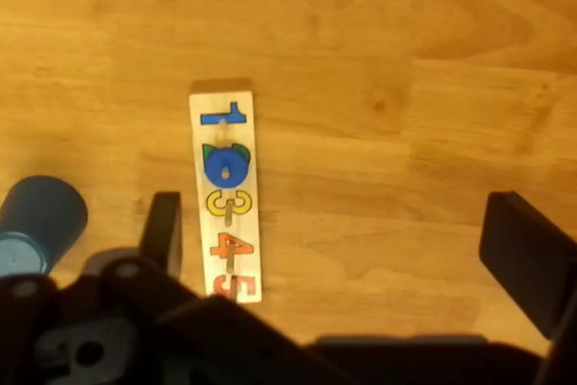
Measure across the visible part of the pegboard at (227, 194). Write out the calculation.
Physical span ≈ 5.5 cm
Endpoints: (198, 196), (257, 193)
Apparent span = √((257 − 198)² + (196 − 193)²) = 59 px
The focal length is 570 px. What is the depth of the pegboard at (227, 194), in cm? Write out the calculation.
Distance from the camera = focal length × physical span / apparent span = 570 × 5.5 / 59 = 53.1 cm
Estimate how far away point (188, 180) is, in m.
0.523
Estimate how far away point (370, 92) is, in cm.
48.8
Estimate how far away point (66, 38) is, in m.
0.476
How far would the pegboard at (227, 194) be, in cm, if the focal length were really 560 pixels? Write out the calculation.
Distance from the camera = focal length × physical span / apparent span = 560 × 5.5 / 59 = 52.2 cm
